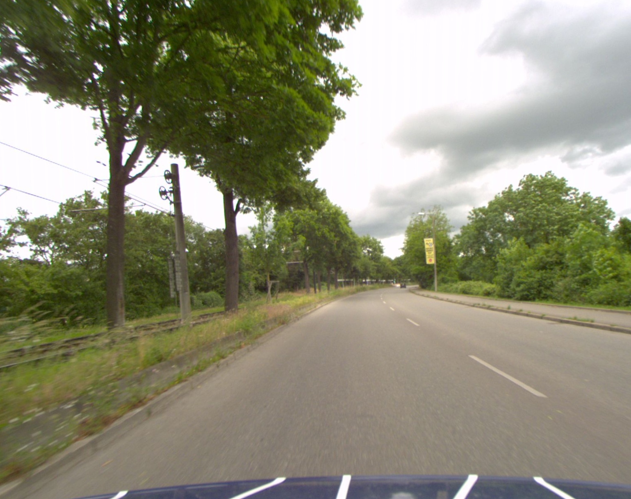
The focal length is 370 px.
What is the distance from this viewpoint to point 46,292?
936 inches

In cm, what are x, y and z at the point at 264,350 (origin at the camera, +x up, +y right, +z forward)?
(-275, -134, 1006)

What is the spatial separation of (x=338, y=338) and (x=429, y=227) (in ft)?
171

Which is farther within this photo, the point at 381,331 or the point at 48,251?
the point at 48,251

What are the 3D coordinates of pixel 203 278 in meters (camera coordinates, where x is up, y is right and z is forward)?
(-4.29, -15.42, 53.59)

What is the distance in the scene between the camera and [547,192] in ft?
147

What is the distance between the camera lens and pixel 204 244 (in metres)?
53.8

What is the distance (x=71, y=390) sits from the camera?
4.55 metres

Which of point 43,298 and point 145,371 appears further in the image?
point 43,298

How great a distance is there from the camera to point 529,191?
43709mm

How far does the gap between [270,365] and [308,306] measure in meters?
16.4

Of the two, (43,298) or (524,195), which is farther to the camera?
(524,195)

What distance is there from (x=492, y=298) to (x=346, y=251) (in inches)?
958

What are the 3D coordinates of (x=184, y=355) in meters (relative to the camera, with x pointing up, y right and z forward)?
(-2.15, -2.59, 7.57)

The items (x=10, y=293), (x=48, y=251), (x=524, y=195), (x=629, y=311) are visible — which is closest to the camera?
(x=629, y=311)

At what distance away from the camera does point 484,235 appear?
49.8 m

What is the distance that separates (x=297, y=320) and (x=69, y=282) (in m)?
17.7

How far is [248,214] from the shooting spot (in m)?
21.3

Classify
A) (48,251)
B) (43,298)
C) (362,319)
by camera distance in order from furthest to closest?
(48,251) > (43,298) > (362,319)

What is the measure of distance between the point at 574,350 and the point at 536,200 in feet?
131

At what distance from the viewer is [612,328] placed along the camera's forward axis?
9.97m

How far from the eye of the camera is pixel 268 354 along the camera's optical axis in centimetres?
930

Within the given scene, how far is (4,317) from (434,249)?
4579cm
